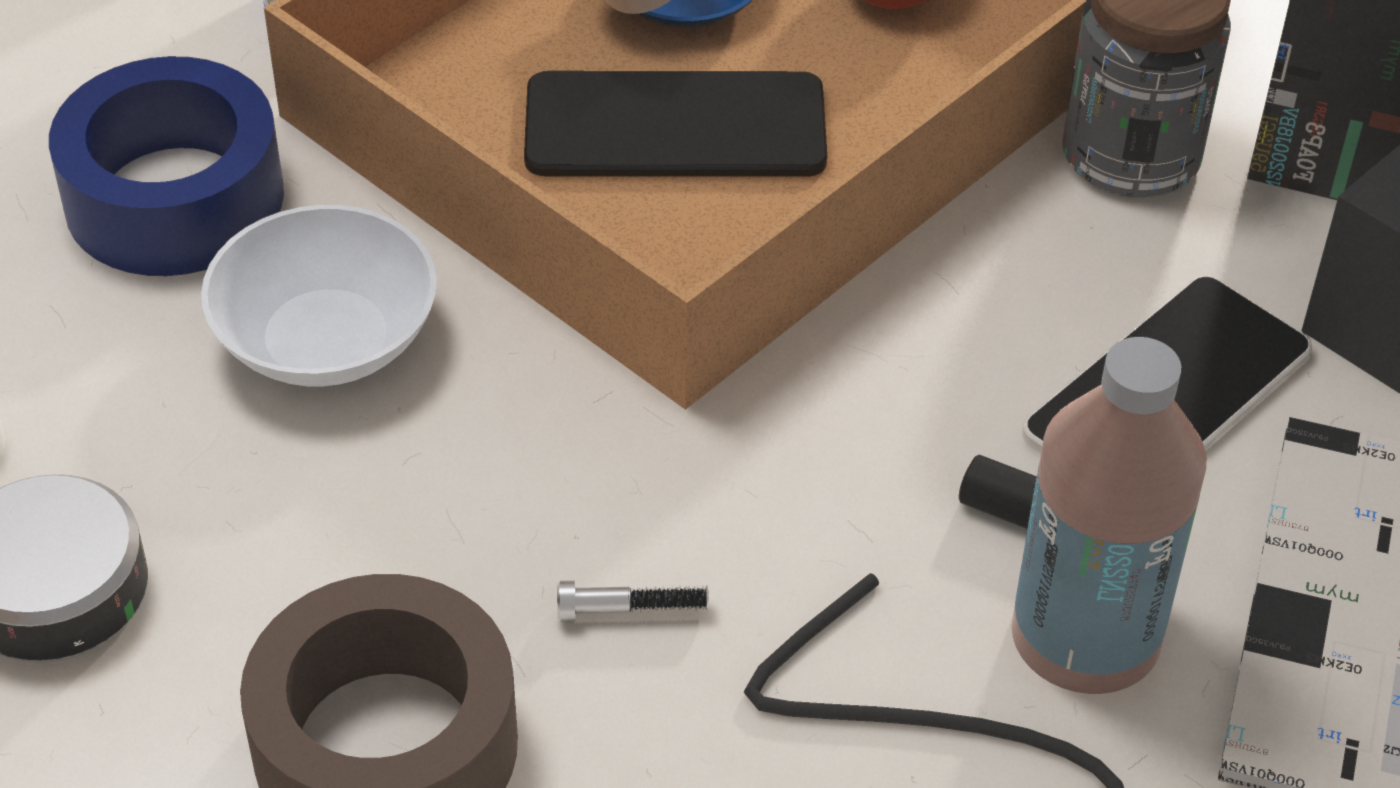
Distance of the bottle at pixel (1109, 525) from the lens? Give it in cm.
Somewhere near 105 centimeters.
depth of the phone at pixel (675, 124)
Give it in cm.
Close to 137 centimeters.
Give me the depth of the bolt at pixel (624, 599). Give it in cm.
116 centimeters or so.
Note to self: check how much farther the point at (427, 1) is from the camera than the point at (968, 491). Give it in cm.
Just about 22 centimeters.
